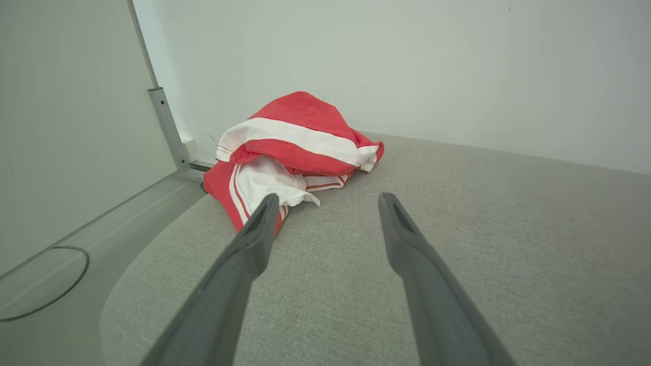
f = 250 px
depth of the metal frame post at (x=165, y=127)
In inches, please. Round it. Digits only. 34
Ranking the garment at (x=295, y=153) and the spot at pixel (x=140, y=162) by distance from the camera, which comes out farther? spot at pixel (x=140, y=162)
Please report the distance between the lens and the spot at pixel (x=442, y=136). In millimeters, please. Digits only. 658
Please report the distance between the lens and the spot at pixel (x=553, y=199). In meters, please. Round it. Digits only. 0.31
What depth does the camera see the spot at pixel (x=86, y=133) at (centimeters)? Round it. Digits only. 66
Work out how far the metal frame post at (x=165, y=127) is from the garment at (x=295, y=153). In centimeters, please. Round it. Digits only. 82
